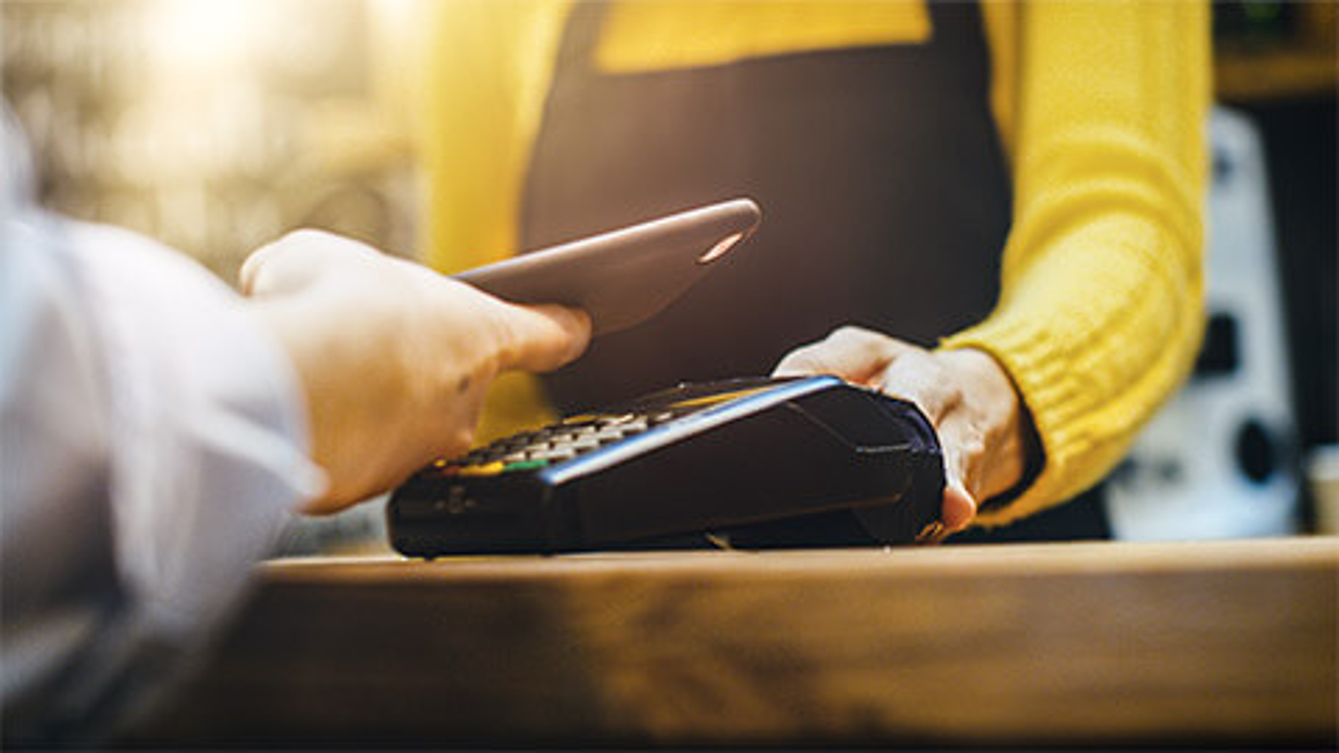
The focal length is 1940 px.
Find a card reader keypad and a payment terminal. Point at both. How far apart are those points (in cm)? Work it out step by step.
Card reader keypad: pixel (553, 444), depth ≈ 58.4 cm
Payment terminal: pixel (690, 472), depth ≈ 57.5 cm
Difference in the image plane ≈ 4.2 cm
Depth difference = 58.4 - 57.5 = 0.9 cm
Straight-line distance = sqrt(difference in the image plane^2 + depth difference^2) = sqrt(4.2^2 + 0.9^2) = 4.3 cm
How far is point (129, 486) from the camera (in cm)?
42.7
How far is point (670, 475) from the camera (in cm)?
57.1
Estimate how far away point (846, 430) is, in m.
0.602
